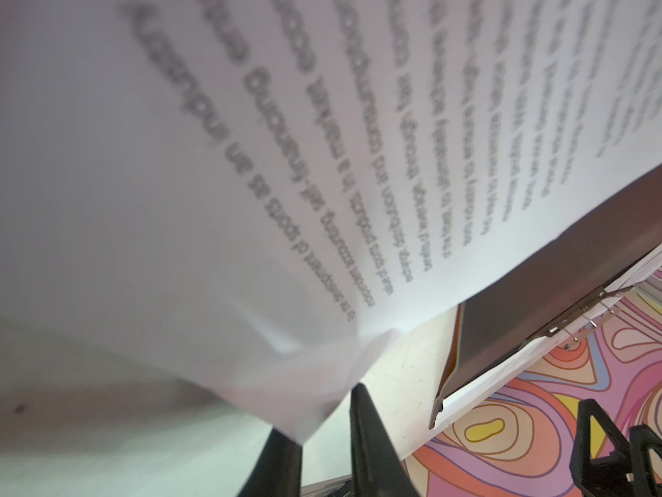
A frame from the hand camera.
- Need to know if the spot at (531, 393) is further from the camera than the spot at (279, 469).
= yes
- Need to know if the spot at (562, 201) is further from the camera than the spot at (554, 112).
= yes
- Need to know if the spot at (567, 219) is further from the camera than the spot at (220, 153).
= yes
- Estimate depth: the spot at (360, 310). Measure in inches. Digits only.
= 3.1
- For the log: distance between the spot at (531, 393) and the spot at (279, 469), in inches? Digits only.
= 32.9
